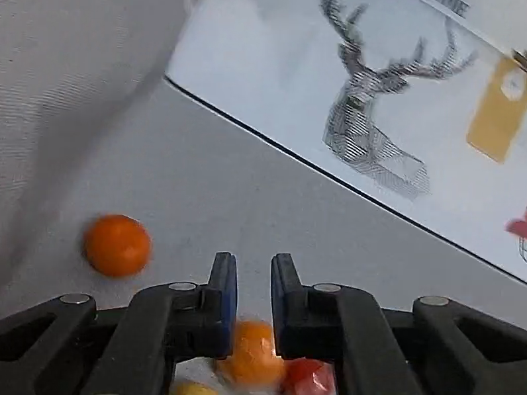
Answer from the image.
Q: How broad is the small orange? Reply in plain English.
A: Just about 1.6 inches.
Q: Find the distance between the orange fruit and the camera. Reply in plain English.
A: Looks like 10.0 inches.
